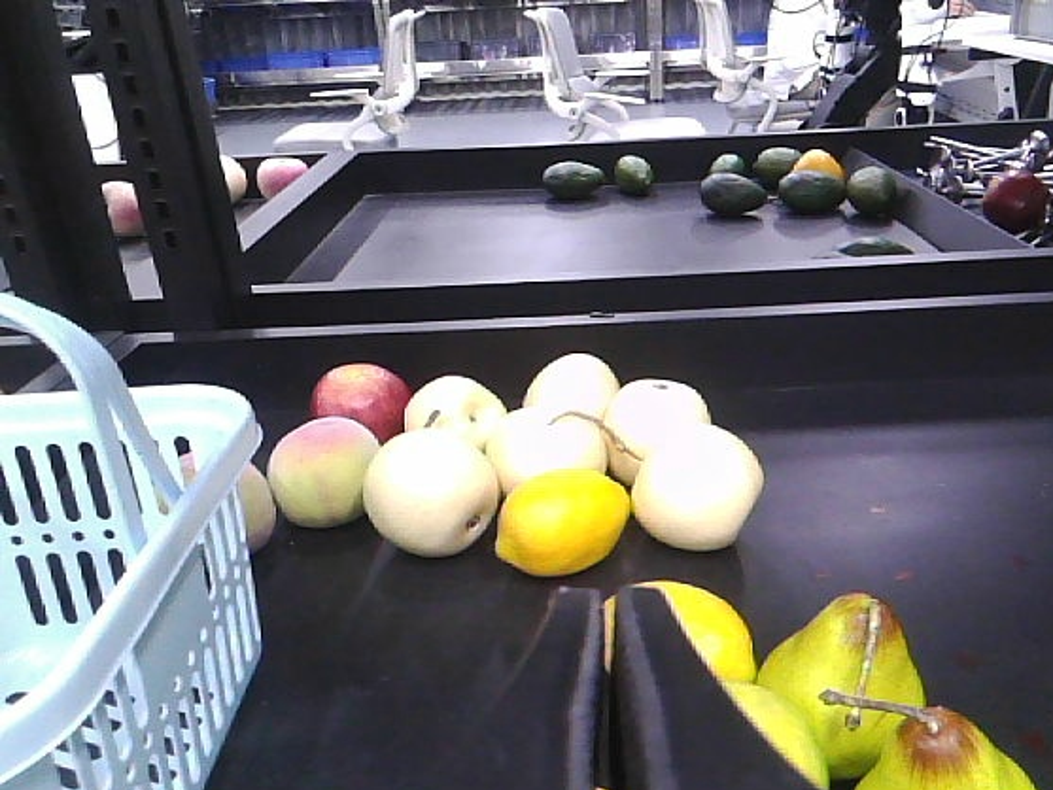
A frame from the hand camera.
In the picture, would the basket at x=127, y=605 be moved right or left to get to the apple at x=430, y=482?
Answer: Right.
On screen, relative to the basket at x=127, y=605, is the apple at x=430, y=482 up or down?
Answer: Up.
Is the apple at x=430, y=482 too broad to fit between fingers with a 4.2 inches opening?
Answer: No.
Moving the apple at x=430, y=482 so it sits at the basket at x=127, y=605: farther from the camera, or closer to the camera?
Answer: Closer.
